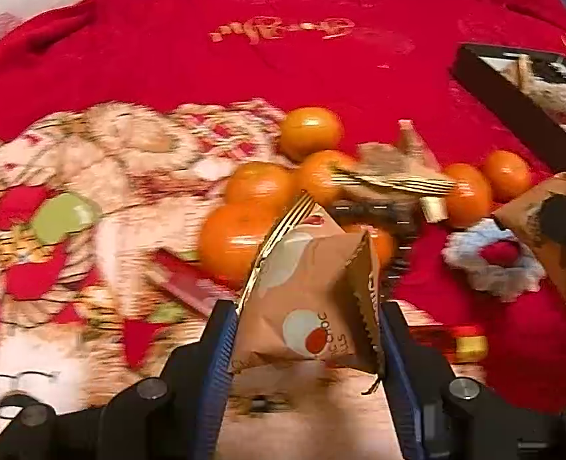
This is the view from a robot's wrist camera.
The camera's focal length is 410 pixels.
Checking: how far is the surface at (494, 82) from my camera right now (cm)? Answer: 33.8 cm
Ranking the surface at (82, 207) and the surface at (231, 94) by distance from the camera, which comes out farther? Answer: The surface at (231, 94)
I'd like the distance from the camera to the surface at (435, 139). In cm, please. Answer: 30.4 cm
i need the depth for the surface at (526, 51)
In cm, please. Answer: 40.0 cm
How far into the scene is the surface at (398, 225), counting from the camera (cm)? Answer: 19.1 cm
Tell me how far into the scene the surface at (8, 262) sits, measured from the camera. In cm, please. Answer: 16.8 cm
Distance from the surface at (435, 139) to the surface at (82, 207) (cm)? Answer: 26.0 cm
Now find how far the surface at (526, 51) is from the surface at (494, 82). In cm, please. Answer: 13.5 cm
